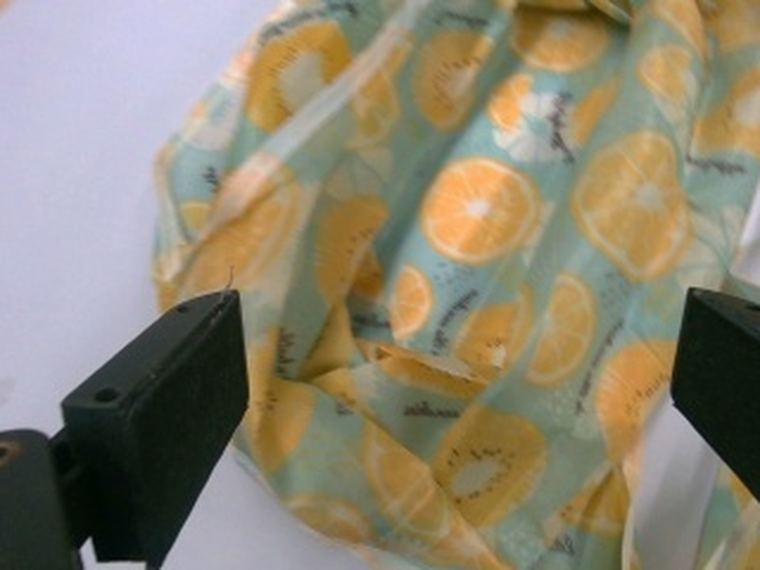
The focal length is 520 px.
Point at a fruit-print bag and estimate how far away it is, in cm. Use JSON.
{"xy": [461, 172], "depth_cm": 23.7}
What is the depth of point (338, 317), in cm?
18.7
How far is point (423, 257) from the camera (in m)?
0.225
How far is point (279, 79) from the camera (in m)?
0.169
